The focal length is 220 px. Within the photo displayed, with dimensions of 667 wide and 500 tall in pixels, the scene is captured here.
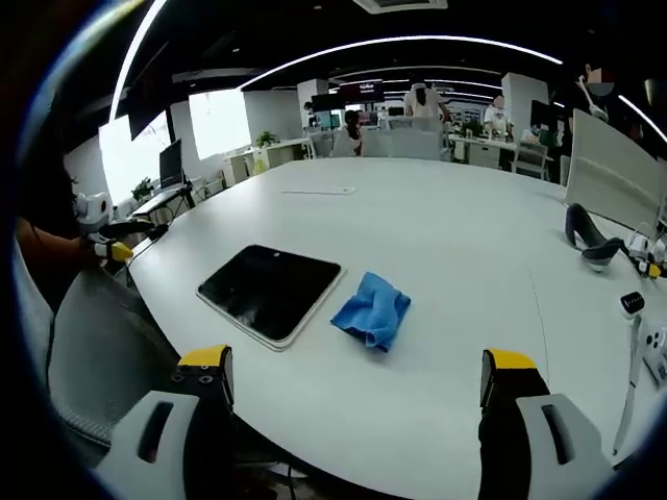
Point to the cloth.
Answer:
(370, 309)

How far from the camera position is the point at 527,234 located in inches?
14.09

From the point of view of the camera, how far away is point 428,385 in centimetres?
17.3

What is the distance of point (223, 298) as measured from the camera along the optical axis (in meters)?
0.303

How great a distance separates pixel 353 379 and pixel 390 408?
48 mm

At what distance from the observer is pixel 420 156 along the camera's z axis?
104.9 cm

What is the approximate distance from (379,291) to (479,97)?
6971 mm

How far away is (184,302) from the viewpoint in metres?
0.306

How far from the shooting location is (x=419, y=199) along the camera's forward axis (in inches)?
21.88

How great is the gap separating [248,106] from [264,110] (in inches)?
19.06

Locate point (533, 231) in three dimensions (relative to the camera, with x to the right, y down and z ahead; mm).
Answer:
(432, -50, 367)

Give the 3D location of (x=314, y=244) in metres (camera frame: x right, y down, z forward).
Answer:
(-0.060, -0.018, 0.417)

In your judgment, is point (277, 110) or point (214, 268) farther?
point (277, 110)

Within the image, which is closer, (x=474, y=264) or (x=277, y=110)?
(x=474, y=264)

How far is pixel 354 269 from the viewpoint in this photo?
33.9 centimetres

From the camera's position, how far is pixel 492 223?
1.353ft

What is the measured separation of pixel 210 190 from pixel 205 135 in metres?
1.321

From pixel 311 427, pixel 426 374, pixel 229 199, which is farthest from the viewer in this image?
pixel 229 199
